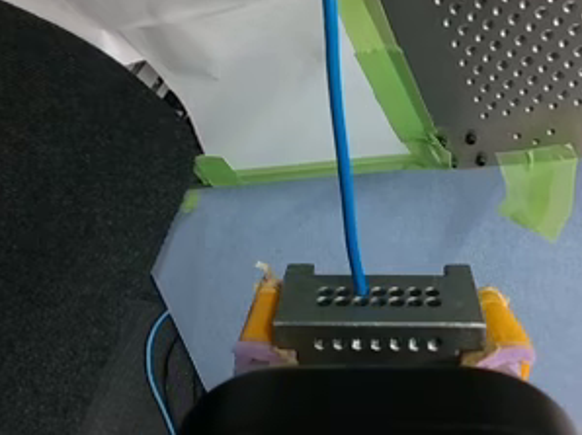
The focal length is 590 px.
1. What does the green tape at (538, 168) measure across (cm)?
6.1
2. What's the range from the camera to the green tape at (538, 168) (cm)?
56.2
